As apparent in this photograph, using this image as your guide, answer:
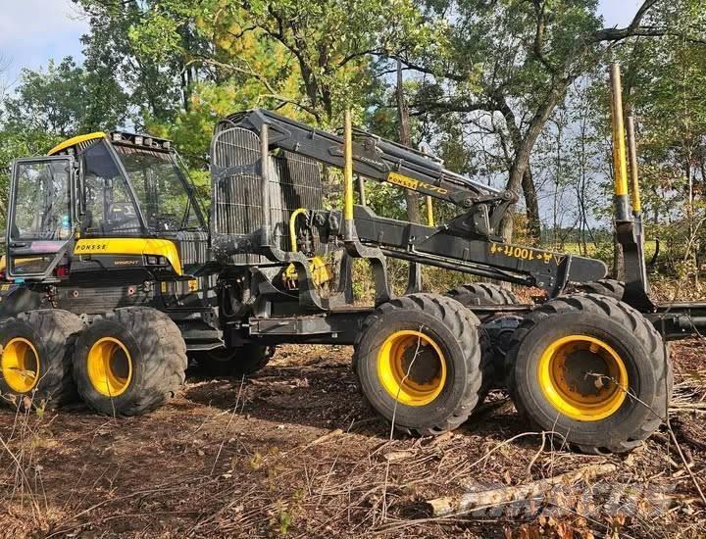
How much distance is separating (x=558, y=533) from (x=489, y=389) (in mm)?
2142

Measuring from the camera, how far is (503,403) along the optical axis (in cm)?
550

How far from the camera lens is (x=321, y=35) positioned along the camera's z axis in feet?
44.8

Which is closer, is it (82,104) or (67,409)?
(67,409)

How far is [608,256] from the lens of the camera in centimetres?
1866

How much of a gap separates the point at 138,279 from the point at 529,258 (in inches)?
173

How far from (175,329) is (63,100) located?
34729mm

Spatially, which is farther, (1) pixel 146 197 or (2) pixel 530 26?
(2) pixel 530 26

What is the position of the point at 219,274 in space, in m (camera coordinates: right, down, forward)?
(-1.51, 0.06, 6.84)

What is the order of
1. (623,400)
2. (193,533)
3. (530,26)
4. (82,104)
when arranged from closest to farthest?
1. (193,533)
2. (623,400)
3. (530,26)
4. (82,104)

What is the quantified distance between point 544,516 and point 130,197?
5.64 m

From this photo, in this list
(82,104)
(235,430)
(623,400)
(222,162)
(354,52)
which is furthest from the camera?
(82,104)

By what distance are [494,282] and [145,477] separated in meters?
6.38

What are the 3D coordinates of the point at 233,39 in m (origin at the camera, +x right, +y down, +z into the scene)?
(-2.96, -5.71, 15.02)

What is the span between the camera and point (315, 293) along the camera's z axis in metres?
6.02

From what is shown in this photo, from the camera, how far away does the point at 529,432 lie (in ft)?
14.3

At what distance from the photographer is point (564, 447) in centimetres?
432

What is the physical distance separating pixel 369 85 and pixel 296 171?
49.1 feet

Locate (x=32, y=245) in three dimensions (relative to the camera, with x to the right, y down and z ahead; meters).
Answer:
(-3.76, -0.28, 7.09)

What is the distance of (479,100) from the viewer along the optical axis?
21469 millimetres

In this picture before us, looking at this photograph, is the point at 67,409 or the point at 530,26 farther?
the point at 530,26

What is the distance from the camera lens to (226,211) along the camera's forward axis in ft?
21.1

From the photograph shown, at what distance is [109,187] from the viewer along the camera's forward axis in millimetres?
6930
